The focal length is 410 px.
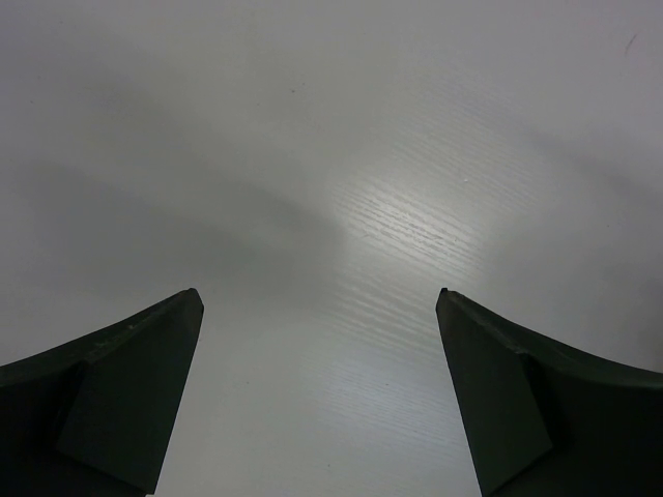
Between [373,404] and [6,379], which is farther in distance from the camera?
[373,404]

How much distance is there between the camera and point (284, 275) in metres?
0.247

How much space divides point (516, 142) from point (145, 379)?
24.0 centimetres

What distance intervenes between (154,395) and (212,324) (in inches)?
5.47

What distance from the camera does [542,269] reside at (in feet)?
0.880

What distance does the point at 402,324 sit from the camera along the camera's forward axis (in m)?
0.262

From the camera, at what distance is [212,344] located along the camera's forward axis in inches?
9.81

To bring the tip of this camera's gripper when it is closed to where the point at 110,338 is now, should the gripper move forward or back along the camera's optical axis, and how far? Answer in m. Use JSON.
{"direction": "back", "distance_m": 0.052}

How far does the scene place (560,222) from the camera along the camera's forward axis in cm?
26.4

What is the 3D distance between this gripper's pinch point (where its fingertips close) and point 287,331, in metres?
0.112

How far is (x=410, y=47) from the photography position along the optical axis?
0.233 meters

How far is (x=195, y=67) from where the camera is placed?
221 mm

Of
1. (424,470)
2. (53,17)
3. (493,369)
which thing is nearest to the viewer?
(493,369)

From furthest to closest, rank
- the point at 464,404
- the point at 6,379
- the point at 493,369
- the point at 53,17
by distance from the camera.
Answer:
the point at 53,17 > the point at 464,404 > the point at 493,369 > the point at 6,379

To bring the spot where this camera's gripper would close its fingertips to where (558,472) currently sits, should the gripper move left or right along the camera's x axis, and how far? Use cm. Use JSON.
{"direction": "right", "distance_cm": 4.7}

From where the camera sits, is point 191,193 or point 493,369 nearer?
point 493,369

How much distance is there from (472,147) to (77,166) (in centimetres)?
22.9

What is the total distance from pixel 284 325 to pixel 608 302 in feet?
0.733

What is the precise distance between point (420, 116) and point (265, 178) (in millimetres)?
98

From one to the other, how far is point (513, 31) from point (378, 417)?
0.257 meters

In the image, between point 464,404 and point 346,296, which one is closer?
point 464,404

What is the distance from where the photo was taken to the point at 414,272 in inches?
10.12

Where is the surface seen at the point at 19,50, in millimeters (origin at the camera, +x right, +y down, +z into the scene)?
(-164, -103, 209)

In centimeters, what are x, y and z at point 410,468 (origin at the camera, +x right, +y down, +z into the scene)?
(5.3, 15.4, 28.3)

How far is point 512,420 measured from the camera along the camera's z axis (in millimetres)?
86

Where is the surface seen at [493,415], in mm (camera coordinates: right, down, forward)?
(38, 40, 97)

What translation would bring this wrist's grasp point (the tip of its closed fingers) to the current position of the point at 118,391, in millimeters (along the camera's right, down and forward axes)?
(-43, 14, -57)
